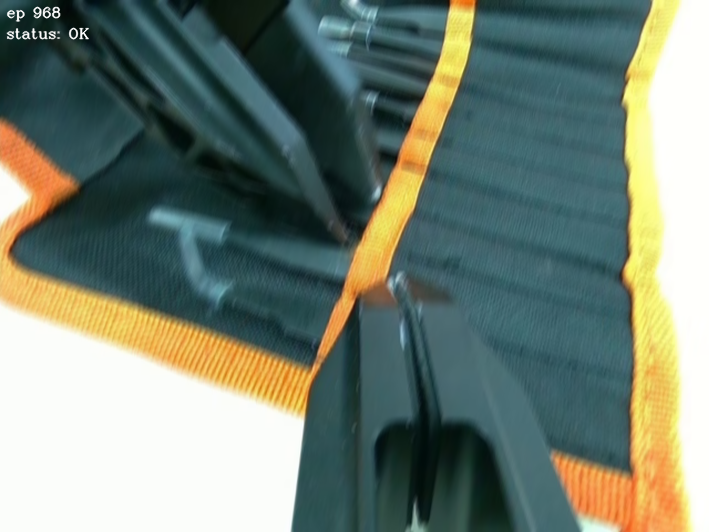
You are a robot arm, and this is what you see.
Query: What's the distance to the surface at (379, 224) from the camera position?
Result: Around 0.111m.
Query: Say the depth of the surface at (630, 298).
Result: Around 0.103m.
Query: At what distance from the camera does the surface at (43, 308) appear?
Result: About 0.104m from the camera.
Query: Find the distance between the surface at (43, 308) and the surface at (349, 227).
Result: The distance is about 0.077m.
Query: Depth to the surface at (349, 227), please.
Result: It's roughly 0.110m from the lens.
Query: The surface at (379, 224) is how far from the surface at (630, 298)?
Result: Approximately 0.063m.
